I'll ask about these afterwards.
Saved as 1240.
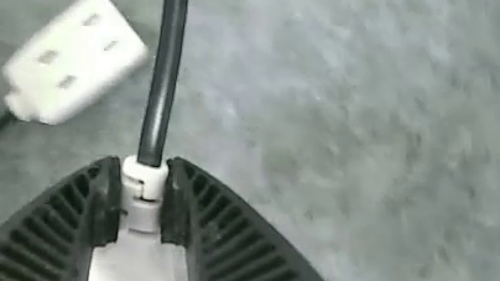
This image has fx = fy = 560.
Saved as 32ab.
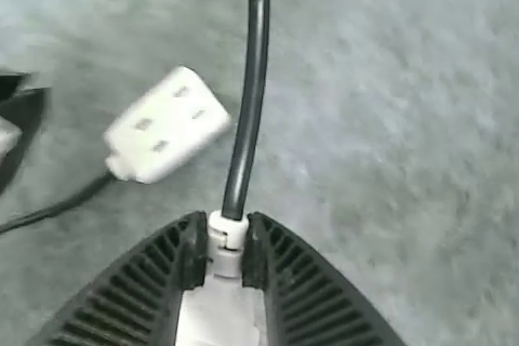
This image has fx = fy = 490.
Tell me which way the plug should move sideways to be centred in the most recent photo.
right
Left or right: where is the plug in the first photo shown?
left
